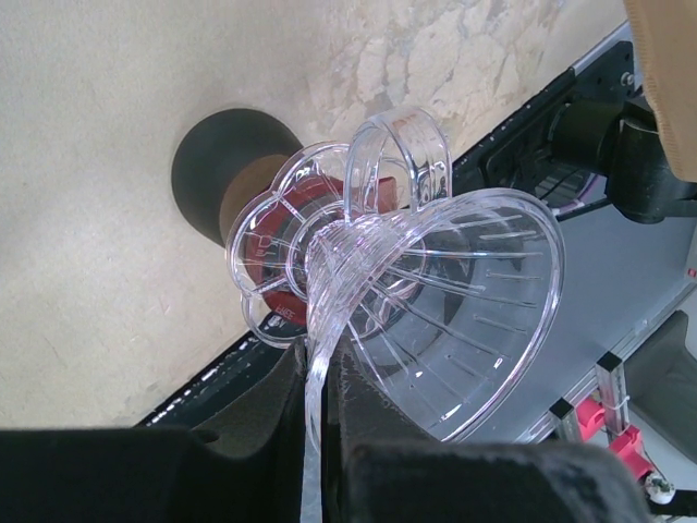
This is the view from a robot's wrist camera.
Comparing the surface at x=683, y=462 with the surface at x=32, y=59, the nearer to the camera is the surface at x=32, y=59.
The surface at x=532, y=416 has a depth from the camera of 72 cm.
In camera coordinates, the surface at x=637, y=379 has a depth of 208 cm.
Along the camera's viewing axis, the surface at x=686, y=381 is 218 cm out.
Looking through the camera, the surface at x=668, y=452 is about 210 cm away.
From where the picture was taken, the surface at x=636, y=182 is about 37 cm away.
